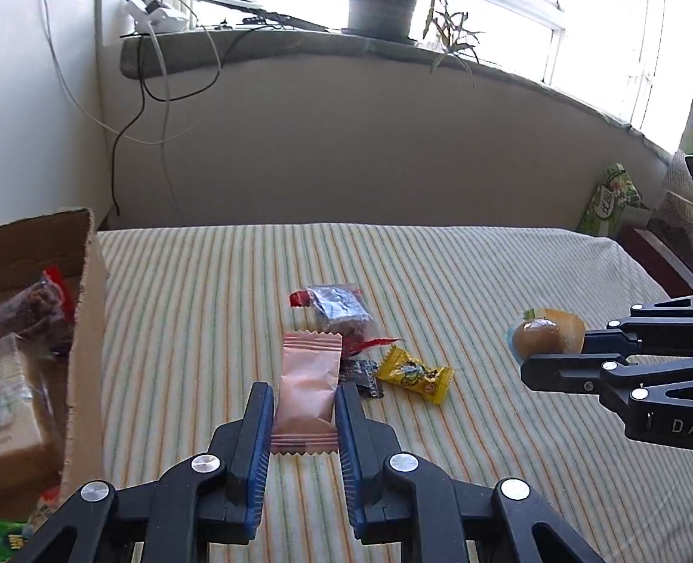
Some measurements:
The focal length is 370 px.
From the viewpoint of this photo, the green bag near x=613, y=201 is 77.8 centimeters away.
In camera coordinates, the wrapped cake near x=1, y=422 has a depth of 11.2 centimeters.
Looking through the camera, the yellow candy near x=416, y=374 is about 22.6 centimeters away.
